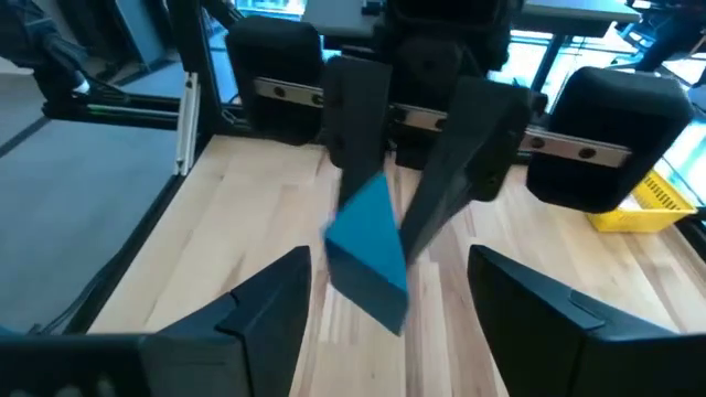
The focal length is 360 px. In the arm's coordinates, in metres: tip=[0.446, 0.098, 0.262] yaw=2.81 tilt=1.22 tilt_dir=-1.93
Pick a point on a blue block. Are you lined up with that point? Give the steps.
Blue block: at (364, 246)
Spot straight below the gripper: (395, 260)
Gap right in the image ~ -0.011 m
Gap up in the image ~ -0.008 m (as if seen from straight overhead; perspective puts the point's pixel above the landing spot)
Image right, in the arm's axes = (cos(yaw), sin(yaw)) = (cos(2.81), sin(2.81)) = (-0.946, 0.326)
Image up, in the arm's axes = (-sin(yaw), cos(yaw)) = (-0.326, -0.946)
Move = gap right * image right + gap up * image up = -0.011 * (-0.946, 0.326) + (-0.008) * (-0.326, -0.946) = (0.013, 0.004) m
Target = tip + move = (0.446, 0.098) + (0.013, 0.004) = (0.459, 0.102) m
Distance to move = sqrt(0.013**2 + 0.004**2) = 0.014 m
Lined up (within 0.02 m)? 0.014 < 0.02, so yes
